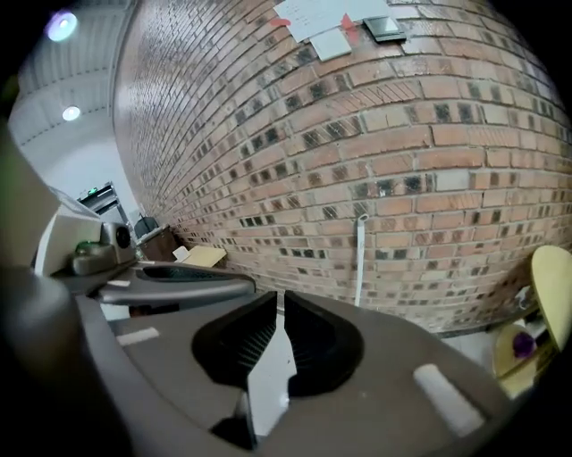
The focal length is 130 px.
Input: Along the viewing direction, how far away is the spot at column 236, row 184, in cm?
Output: 56.7 cm
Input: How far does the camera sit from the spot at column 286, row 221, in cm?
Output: 54.6 cm
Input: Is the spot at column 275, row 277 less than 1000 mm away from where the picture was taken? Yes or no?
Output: Yes
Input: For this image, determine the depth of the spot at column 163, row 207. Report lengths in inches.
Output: 51.0 in
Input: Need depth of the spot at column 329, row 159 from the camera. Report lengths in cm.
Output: 35.6 cm
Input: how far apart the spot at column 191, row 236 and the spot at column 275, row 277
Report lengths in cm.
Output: 96.3 cm
